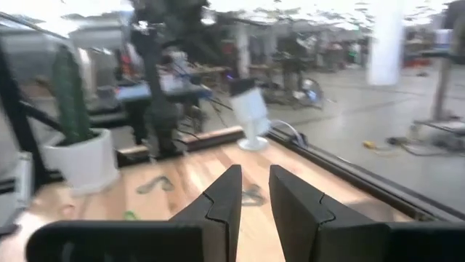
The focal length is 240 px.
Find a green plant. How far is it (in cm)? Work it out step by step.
Pixel: (67, 80)
Opposite edges: (59, 46), (79, 142)
Apparent size = sqrt((79 - 59)^2 + (142 - 46)^2) = 98 px
Physical size: about 22.5 cm
Depth = focal length * physical size / apparent size = 240 * 22.5 / 98 = 55.1 cm
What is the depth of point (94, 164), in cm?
58.8
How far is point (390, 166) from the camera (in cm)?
235.2
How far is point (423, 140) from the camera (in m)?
2.816
